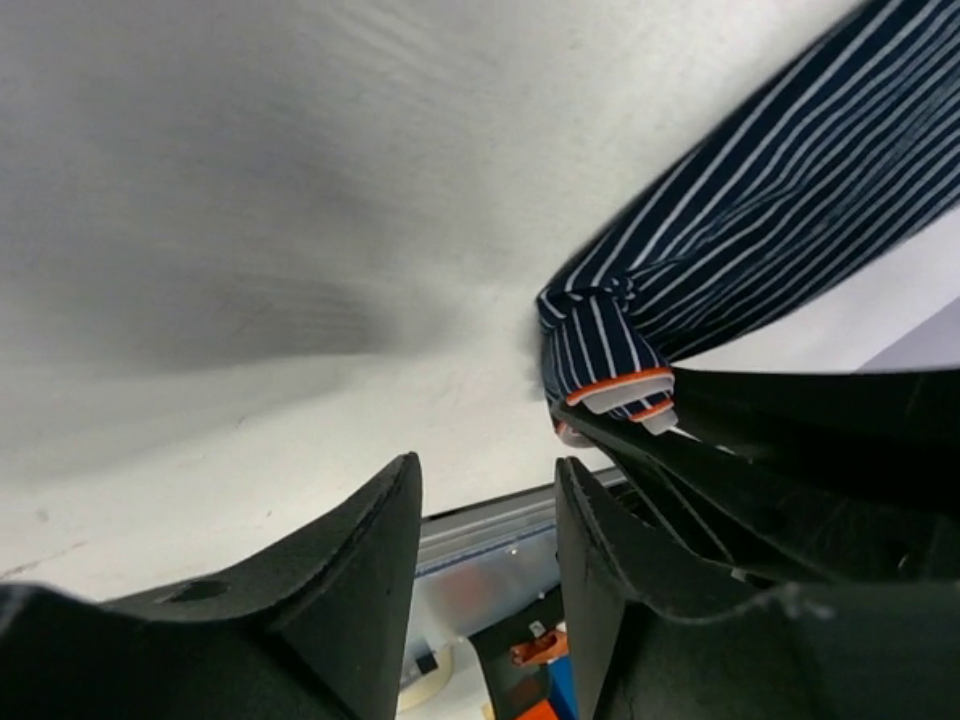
What is the distance that the fingertips are from the striped cloth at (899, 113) in metres? No need to be exact. 0.15 meters.
